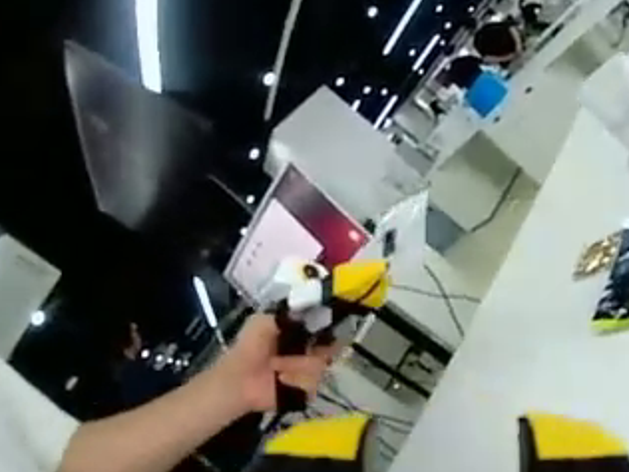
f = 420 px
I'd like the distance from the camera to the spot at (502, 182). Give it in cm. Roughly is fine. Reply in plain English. The camera sees the spot at (502, 182) at a depth of 382 cm.
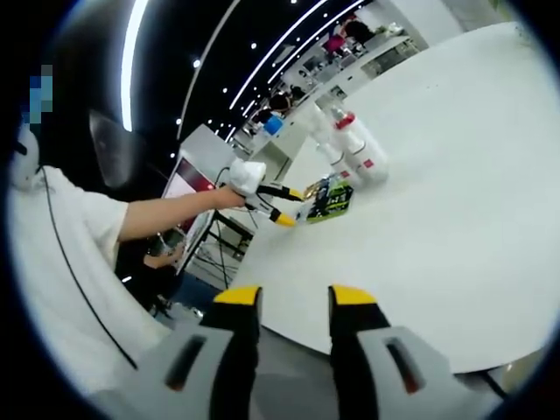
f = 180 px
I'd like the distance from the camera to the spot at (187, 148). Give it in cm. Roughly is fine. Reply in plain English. The camera sees the spot at (187, 148) at a depth of 420 cm.
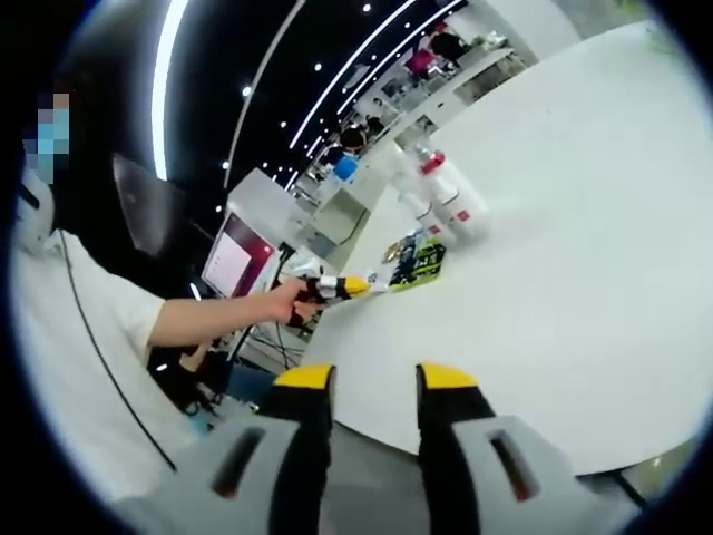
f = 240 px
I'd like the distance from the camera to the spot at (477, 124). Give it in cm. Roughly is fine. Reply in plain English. The camera sees the spot at (477, 124) at a depth of 61 cm.
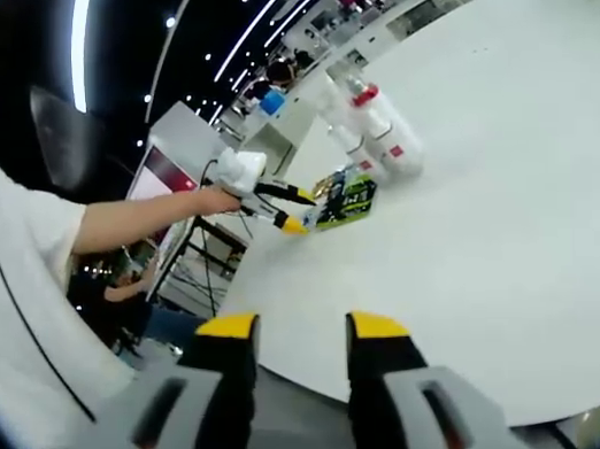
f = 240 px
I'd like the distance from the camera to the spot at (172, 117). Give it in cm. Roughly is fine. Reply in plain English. The camera sees the spot at (172, 117) at a depth of 420 cm.
